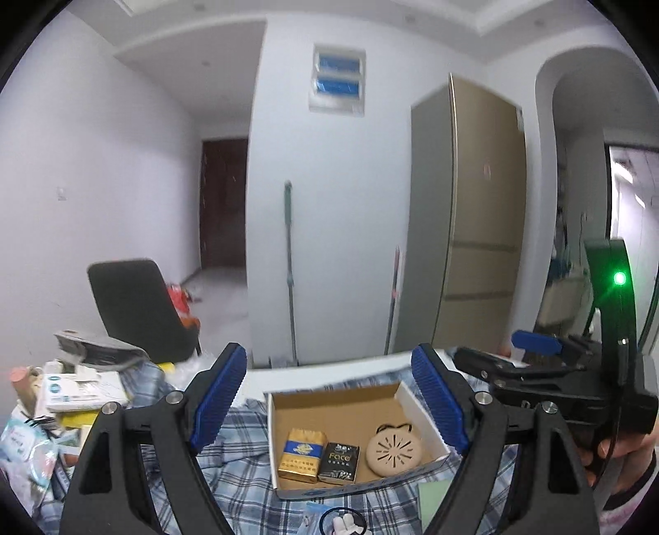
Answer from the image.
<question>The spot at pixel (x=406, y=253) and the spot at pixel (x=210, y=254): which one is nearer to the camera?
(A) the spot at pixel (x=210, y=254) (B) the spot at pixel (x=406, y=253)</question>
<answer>(B)</answer>
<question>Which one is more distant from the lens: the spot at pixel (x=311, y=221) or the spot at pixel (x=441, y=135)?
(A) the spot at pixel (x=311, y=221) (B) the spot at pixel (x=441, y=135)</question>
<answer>(A)</answer>
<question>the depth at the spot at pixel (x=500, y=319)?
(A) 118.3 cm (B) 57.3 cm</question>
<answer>(A)</answer>
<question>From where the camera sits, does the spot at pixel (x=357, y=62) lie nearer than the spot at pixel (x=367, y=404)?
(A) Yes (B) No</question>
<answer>(B)</answer>
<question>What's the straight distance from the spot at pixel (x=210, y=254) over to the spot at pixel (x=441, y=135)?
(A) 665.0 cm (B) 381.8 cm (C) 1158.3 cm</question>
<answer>(B)</answer>
